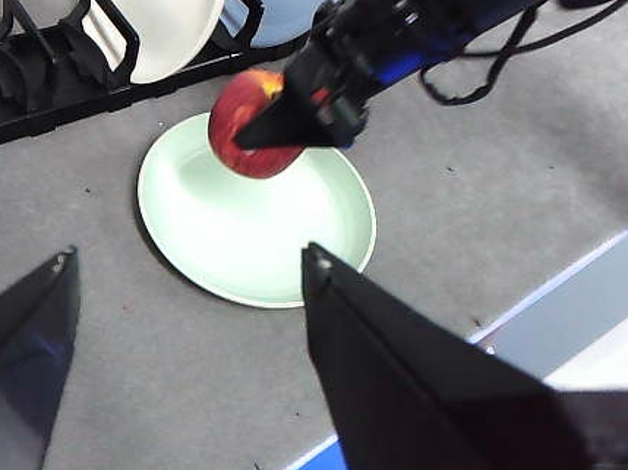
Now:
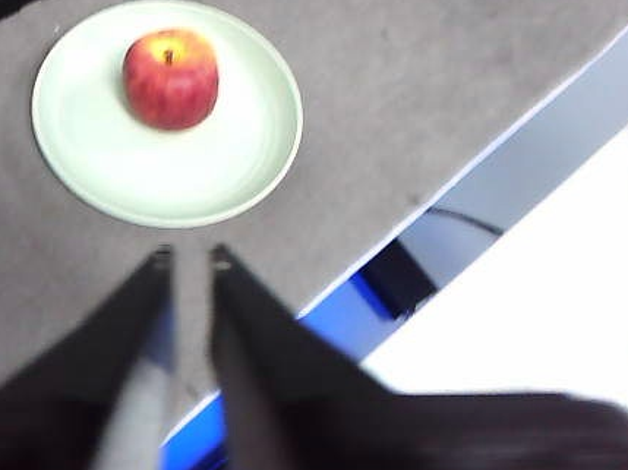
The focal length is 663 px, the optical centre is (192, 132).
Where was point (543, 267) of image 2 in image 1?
hidden
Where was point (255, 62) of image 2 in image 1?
[333, 175]
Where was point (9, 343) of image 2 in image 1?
[94, 393]
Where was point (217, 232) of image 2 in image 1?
[291, 321]
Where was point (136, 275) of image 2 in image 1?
on the gripper
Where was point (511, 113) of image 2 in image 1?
[568, 255]
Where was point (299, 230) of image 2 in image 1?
hidden
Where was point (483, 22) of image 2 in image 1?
[542, 171]
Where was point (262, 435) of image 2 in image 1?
on the gripper
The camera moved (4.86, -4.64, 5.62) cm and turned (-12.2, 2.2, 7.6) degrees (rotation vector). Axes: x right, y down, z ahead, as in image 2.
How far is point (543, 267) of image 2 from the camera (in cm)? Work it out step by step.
In image 1: hidden, so can't triangulate
Depth ≈ 54.1 cm
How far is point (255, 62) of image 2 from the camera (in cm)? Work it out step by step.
In image 1: (333, 175)
Lens distortion: small
Without the rotation = (333, 175) rotated by (12.2, -2.2, -7.6) degrees = (303, 16)
Parallax in x = 303 - 255 = 48 px
Pixels from centre = 303 - 192 = 111 px
Depth = (focal length · move right - pixels from centre · move ahead) / parallax = (663 · 4.86 - 111 · 5.62) / 48 = (3222.18 - 623.82) / 48 = 2598.36 / 48 = 54.1 cm
